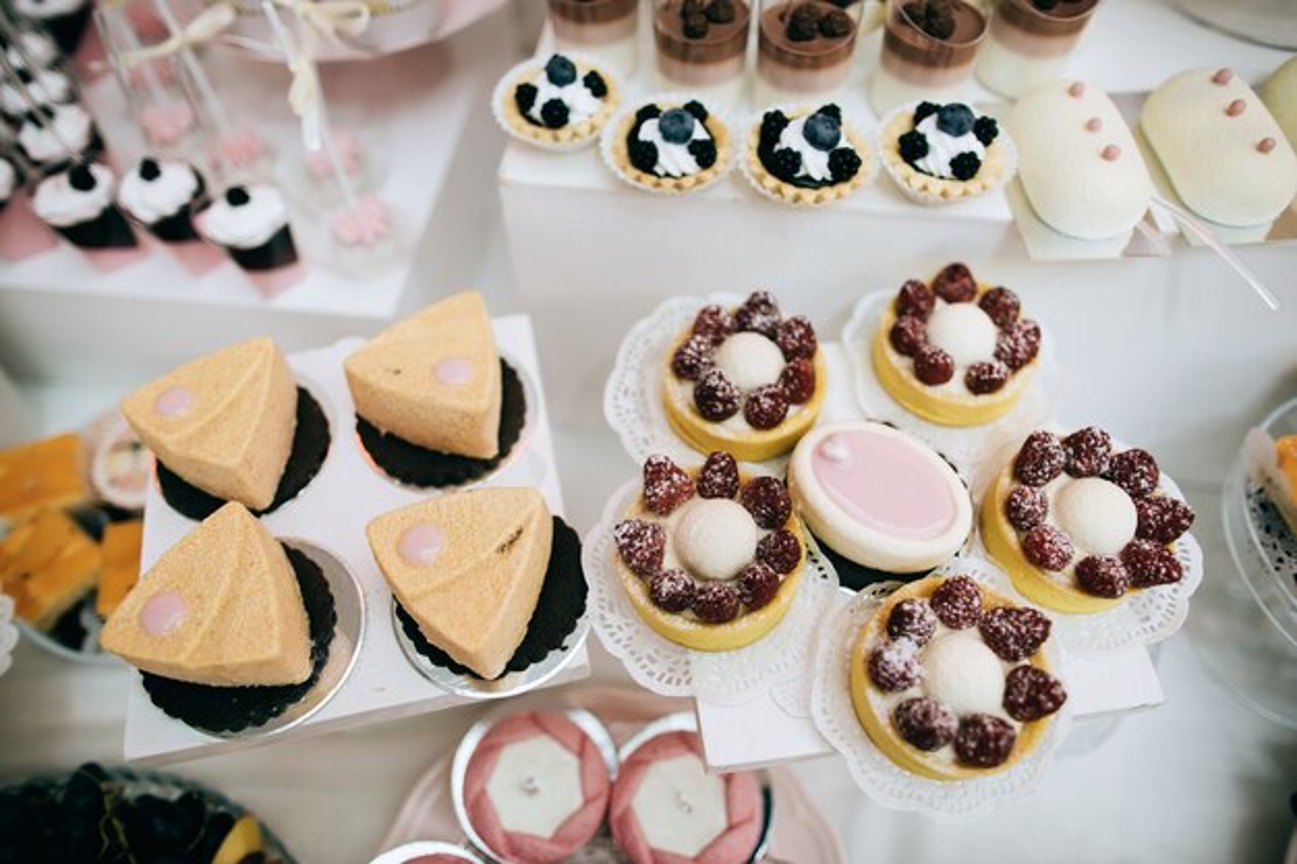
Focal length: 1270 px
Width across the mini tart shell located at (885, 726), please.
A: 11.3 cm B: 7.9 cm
B
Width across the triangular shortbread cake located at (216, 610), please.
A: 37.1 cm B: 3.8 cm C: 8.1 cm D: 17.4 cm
C
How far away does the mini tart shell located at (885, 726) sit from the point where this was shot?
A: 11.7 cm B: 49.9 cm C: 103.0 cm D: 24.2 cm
B
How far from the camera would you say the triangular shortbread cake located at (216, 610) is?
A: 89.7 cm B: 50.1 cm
B
